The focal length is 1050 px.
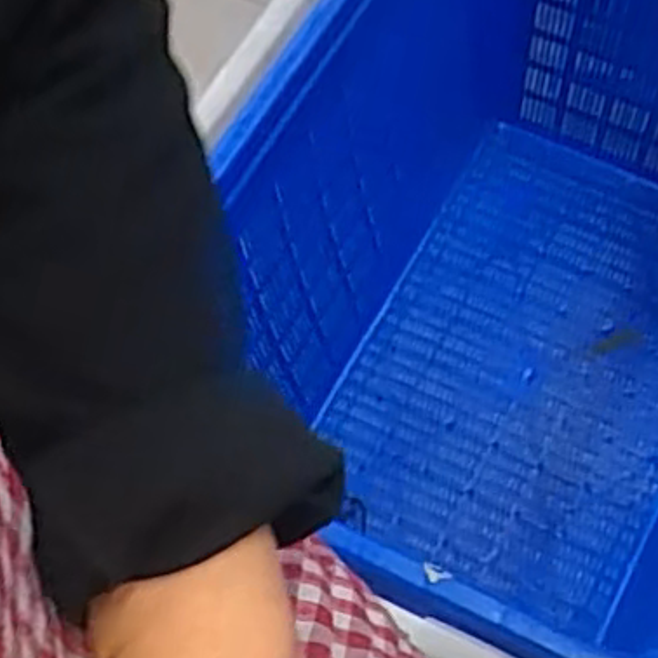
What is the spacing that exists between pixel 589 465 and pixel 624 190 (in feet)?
1.22

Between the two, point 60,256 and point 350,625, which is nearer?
point 60,256

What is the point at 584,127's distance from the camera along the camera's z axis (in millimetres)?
1300

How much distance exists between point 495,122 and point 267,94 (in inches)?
18.11

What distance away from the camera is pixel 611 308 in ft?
3.96

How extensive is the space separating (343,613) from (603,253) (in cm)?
91.5

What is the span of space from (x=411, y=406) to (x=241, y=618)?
34.50 inches

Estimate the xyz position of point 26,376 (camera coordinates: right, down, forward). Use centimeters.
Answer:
(-8.1, 1.4, 29.7)

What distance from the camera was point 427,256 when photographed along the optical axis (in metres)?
1.26

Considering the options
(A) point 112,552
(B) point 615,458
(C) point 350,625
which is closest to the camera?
(A) point 112,552

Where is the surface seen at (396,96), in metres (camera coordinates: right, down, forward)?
(0.072, -0.232, 1.118)

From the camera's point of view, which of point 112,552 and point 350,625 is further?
point 350,625

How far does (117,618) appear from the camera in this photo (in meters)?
0.30

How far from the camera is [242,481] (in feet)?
1.02

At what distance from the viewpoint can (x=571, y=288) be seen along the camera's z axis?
1231 millimetres

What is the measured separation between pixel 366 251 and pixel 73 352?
89.0cm

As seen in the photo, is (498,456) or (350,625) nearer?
(350,625)

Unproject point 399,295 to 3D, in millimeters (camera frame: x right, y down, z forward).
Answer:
(84, -36, 1230)

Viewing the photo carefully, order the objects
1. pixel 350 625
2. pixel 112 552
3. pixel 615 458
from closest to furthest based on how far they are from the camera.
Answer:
1. pixel 112 552
2. pixel 350 625
3. pixel 615 458

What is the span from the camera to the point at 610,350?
1187mm

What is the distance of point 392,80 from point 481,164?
0.25 m

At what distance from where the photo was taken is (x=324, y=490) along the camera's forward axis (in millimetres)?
344

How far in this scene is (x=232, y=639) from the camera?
0.30 m
